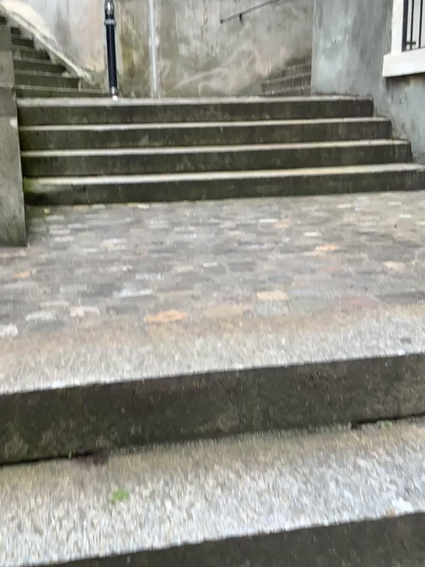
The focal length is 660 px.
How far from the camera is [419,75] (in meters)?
4.43

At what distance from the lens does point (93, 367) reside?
1.51 meters

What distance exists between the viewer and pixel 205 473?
1.40 metres

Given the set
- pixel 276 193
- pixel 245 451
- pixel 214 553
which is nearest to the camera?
pixel 214 553

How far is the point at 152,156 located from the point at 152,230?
1413 millimetres

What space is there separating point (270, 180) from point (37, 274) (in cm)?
239

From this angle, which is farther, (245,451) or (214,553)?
(245,451)

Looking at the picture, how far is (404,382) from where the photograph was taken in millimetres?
1562

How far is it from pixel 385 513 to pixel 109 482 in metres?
0.54

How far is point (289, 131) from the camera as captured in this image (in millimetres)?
4949

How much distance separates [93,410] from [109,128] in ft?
11.9

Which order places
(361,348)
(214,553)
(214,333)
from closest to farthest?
(214,553)
(361,348)
(214,333)

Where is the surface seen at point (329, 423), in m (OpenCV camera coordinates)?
(0.27, 0.32, 1.55)

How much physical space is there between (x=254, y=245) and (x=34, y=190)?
1837 mm

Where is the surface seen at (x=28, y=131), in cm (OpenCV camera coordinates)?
(-129, -107, 458)

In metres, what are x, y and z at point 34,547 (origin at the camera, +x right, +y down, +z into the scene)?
(-0.31, 0.46, 1.16)

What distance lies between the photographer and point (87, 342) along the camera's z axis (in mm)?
1666

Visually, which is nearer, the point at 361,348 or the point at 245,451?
the point at 245,451

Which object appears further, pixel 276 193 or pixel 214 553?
pixel 276 193

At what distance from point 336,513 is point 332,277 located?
3.75 feet

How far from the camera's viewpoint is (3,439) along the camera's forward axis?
1369 millimetres

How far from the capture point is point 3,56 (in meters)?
3.53

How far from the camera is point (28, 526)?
4.00ft
